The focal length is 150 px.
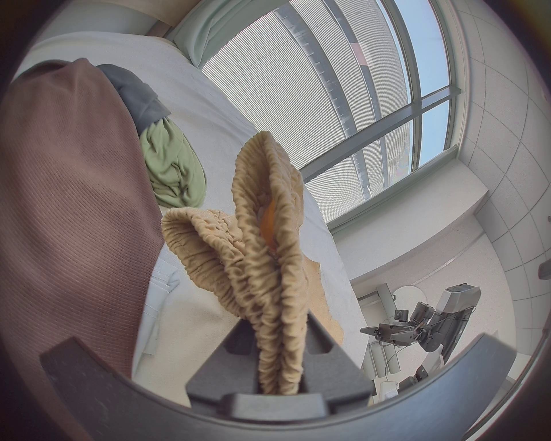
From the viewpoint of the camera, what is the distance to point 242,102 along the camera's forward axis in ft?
2.886

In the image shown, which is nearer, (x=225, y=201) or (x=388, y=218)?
(x=225, y=201)

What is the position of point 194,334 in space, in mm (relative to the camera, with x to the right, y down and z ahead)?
(-82, 114, 116)

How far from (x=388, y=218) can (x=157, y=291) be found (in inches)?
94.94

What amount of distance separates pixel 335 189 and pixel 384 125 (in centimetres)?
90.4

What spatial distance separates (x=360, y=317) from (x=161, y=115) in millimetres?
1271

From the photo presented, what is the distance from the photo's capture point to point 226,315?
0.520 feet

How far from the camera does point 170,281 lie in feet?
0.399

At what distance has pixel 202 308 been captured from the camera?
140mm

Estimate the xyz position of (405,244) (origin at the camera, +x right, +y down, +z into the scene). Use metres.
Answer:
(1.737, 0.305, 1.576)

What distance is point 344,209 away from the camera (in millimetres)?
2033

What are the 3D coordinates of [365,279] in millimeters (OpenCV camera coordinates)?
(1360, 884, 1954)

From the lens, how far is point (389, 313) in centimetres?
161.4

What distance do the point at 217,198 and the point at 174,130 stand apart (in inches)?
5.17

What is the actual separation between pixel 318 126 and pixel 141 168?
4.653 ft

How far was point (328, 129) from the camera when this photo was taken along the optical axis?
1204 mm

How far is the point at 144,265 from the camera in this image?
0.319 ft

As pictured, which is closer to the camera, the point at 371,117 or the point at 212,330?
the point at 212,330

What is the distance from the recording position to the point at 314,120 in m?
1.112

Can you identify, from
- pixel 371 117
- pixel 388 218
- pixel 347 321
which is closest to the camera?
pixel 347 321

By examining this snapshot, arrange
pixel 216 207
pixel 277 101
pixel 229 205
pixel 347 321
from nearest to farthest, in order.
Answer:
pixel 216 207 → pixel 229 205 → pixel 347 321 → pixel 277 101

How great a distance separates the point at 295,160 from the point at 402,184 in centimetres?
162.6

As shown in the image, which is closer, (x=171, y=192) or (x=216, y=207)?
(x=171, y=192)
